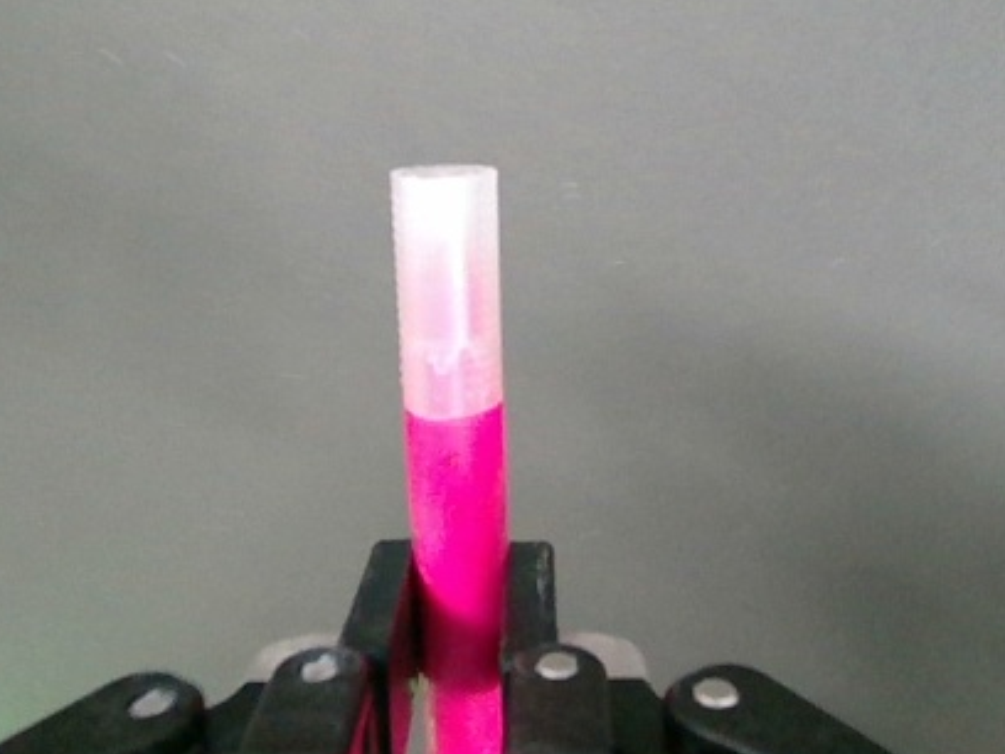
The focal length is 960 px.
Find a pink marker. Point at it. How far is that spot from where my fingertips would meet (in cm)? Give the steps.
Where the fingertips would meet: at (465, 640), depth ≈ 16.4 cm
Pink marker: at (444, 205), depth ≈ 12.9 cm
Ahead = object depth - fingertip depth = 12.9 - 16.4 = -3.5 cm
Right of the fingertips ≈ 0.0 cm
Down from the fingertips ≈ -7.2 cm
Distance = √(ahead² + right² + down²) = √((-3.5)² + 0.0² + (-7.2)²) = 8.0 cm
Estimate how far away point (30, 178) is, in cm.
39.2
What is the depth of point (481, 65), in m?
0.35
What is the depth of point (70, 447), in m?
0.42
